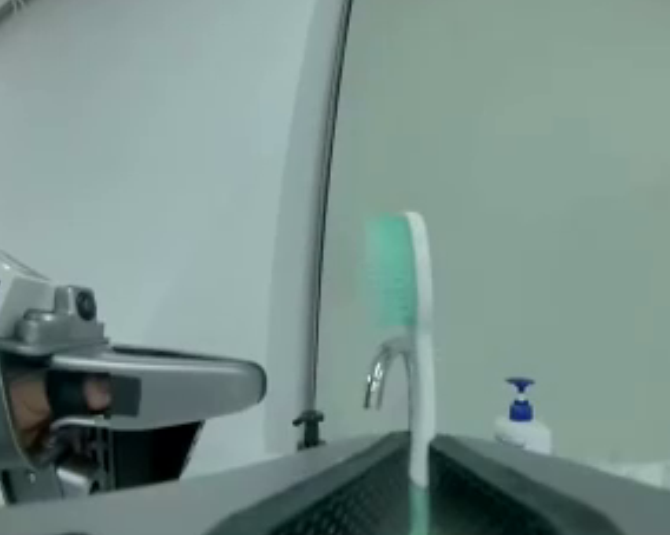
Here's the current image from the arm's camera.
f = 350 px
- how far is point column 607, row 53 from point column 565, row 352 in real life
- Around 0.798 m.
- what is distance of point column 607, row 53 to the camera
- About 0.670 m.
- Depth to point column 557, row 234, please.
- It's 0.652 m away.
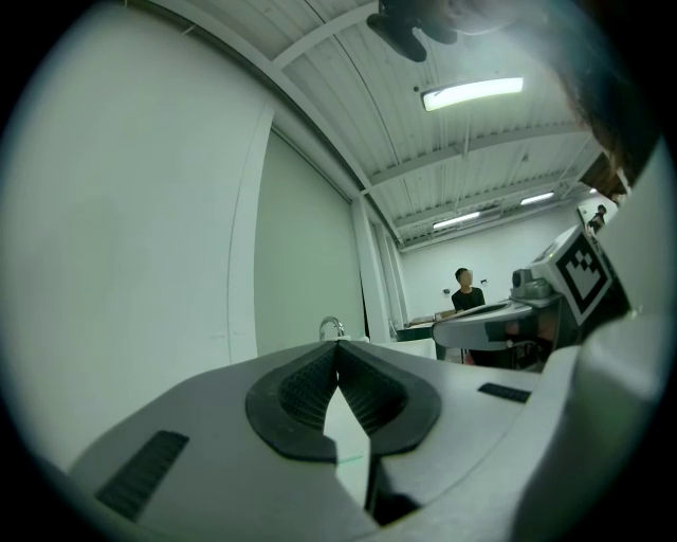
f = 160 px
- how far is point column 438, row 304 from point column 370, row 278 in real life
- Around 3.061 m.
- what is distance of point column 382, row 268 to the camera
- About 2.823 m.
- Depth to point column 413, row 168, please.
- It's 1.857 m away.
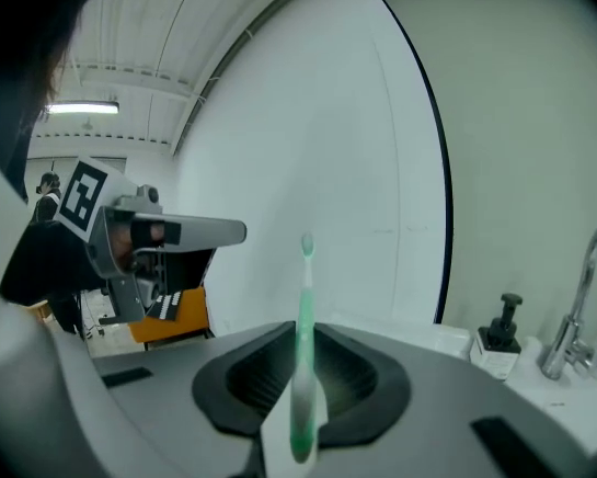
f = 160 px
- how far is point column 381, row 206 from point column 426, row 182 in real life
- Around 0.110 m.
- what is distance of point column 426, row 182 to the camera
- About 0.276 m.
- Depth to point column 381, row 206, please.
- It's 0.348 m away.
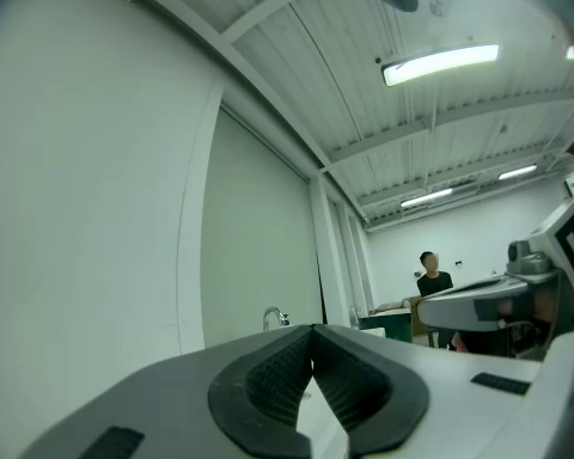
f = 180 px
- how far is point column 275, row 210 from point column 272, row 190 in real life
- Around 0.194 m.
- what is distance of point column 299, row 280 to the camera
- About 1.585 m.
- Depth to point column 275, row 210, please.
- It's 1.581 m away.
